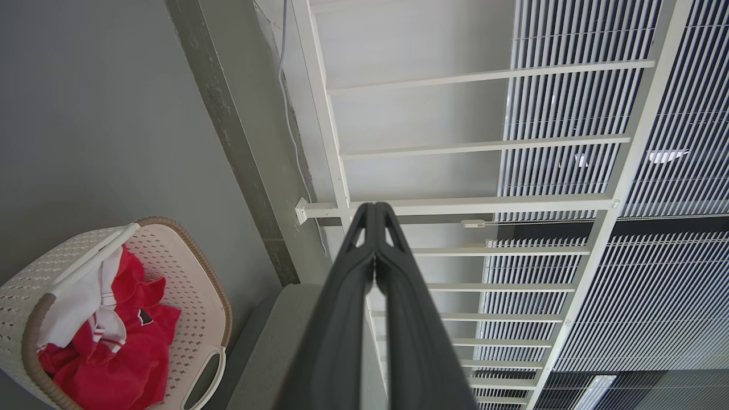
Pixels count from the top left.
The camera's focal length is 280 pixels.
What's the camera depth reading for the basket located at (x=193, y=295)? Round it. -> 48 cm
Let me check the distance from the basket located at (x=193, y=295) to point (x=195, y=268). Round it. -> 7 cm
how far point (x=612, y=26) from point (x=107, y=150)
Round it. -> 107 cm
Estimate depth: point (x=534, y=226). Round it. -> 97 cm
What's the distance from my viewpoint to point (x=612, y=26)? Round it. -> 63 cm
